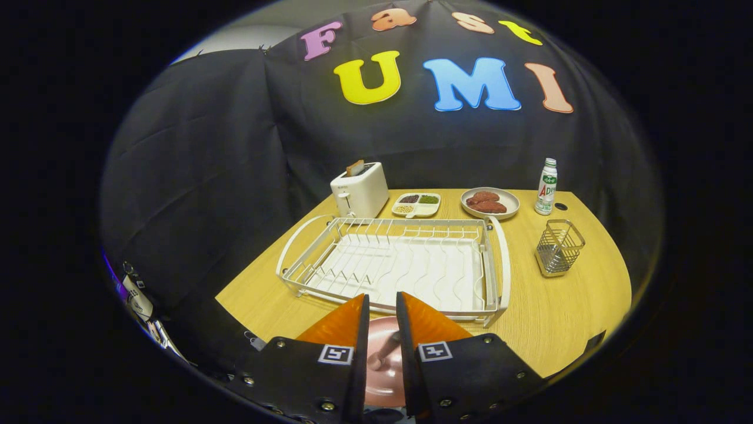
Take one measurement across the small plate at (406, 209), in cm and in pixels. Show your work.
Real size ≈ 15.8 cm
Edges: (393, 205), (439, 205)
Apparent size = 439 - 393 = 46 px
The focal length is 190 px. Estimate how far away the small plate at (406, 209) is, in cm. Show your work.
Depth = focal length × real size / apparent size = 190 × 15.8 / 46 = 65.3 cm
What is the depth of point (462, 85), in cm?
52.2
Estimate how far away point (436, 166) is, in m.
0.742
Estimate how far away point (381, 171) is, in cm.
67.8
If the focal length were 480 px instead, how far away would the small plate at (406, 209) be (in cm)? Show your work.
Depth = focal length × real size / apparent size = 480 × 15.8 / 46 = 164.9 cm
